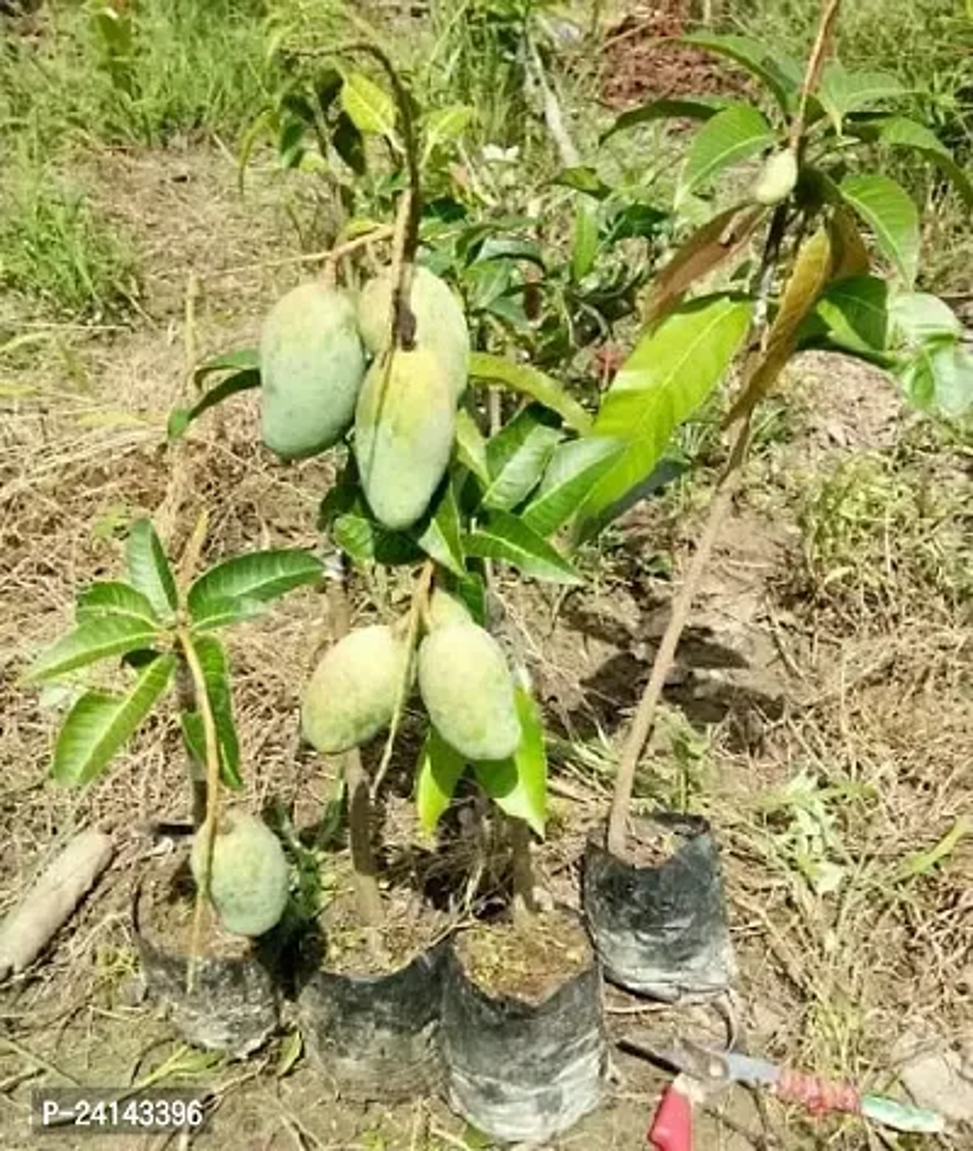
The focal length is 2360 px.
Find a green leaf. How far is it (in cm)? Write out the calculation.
Location: (665, 388)
Edges: (582, 514), (726, 298)
Apparent size = sqrt((726 - 582)^2 + (514 - 298)^2) = 260 px
Actual size: about 18.7 cm
Depth = focal length * actual size / apparent size = 2360 * 18.7 / 260 = 169.7 cm
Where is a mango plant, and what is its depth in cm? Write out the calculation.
Location: (203, 699)
Edges: (135, 524), (237, 933)
Apparent size = sqrt((237 - 135)^2 + (933 - 524)^2) = 422 px
Actual size: about 29.3 cm
Depth = focal length * actual size / apparent size = 2360 * 29.3 / 422 = 163.9 cm
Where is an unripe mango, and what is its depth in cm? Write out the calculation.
Location: (405, 434)
Edges: (395, 529), (414, 349)
Apparent size = sqrt((414 - 395)^2 + (529 - 349)^2) = 181 px
Actual size: about 10.9 cm
Depth = focal length * actual size / apparent size = 2360 * 10.9 / 181 = 142.1 cm
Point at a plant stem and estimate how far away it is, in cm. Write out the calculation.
Location: (212, 794)
Edges: (183, 629), (193, 989)
Apparent size = sqrt((193 - 183)^2 + (989 - 629)^2) = 360 px
Actual size: about 24.9 cm
Depth = focal length * actual size / apparent size = 2360 * 24.9 / 360 = 163.2 cm
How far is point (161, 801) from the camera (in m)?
2.199
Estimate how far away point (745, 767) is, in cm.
223.3
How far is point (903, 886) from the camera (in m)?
2.081
